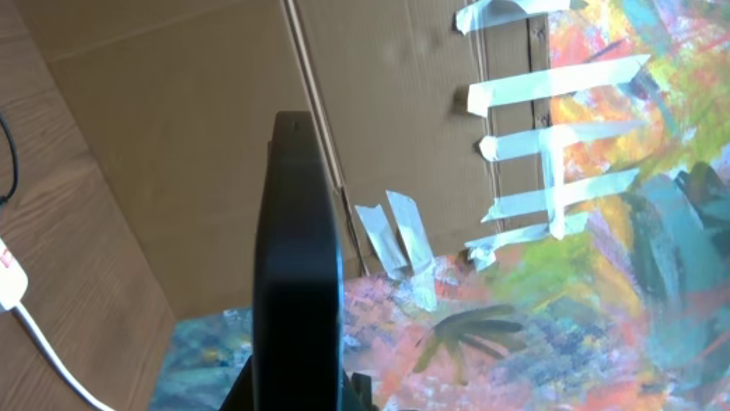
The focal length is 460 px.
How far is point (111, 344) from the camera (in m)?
0.783
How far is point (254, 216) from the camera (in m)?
0.962
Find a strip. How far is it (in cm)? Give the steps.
Pixel: (535, 84)
Endpoints: (468, 102), (646, 60)
Size in the image = sqrt((646 - 468)**2 + (102 - 60)**2) = 183 px
True size ~ 34.7 cm
Distance = focal length * true size / size in the image = 460 * 34.7 / 183 = 87.2 cm
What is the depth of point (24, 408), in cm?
55.5
